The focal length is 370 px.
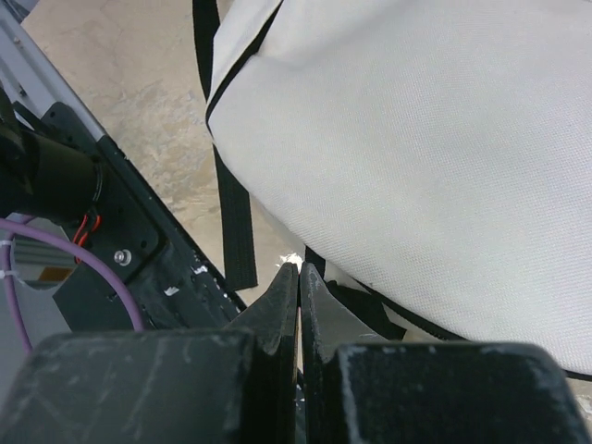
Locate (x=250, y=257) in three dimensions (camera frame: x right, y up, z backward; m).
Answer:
(-0.039, -0.022, -0.267)

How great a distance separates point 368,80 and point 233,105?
3.27 inches

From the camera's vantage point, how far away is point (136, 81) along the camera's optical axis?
13.22 inches

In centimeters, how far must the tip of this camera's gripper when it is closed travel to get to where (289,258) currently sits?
10.8

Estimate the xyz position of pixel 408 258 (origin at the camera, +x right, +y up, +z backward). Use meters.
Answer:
(0.052, -0.015, -0.180)

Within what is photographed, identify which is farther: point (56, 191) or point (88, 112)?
point (88, 112)

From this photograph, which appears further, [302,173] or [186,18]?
[186,18]

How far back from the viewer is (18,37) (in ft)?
1.333

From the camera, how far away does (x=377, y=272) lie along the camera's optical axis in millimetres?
183

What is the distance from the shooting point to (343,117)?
0.208 metres

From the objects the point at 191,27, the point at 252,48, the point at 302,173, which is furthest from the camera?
the point at 191,27

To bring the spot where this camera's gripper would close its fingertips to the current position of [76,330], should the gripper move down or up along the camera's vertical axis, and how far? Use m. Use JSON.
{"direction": "down", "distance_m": 0.068}

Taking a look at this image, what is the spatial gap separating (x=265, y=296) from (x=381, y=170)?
11.5 cm

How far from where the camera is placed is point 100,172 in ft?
0.994

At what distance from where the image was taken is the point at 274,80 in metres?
0.227

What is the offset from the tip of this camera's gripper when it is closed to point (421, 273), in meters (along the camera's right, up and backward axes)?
(0.058, -0.004, -0.026)

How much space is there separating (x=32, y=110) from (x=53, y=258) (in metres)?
0.168

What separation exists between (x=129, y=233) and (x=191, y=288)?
7.2 centimetres

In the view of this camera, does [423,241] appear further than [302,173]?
No

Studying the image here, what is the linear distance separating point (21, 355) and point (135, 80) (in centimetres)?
27.0

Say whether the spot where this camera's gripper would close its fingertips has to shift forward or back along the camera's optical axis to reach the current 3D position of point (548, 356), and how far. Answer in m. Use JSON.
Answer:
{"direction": "back", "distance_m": 0.116}

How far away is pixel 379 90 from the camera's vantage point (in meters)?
0.208

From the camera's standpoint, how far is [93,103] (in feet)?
1.146

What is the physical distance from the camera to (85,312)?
300 mm

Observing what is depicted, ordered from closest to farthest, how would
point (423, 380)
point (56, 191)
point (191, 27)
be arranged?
point (423, 380) < point (56, 191) < point (191, 27)

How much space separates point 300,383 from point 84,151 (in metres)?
0.316

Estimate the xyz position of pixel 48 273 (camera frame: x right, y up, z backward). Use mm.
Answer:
(-231, -41, -326)
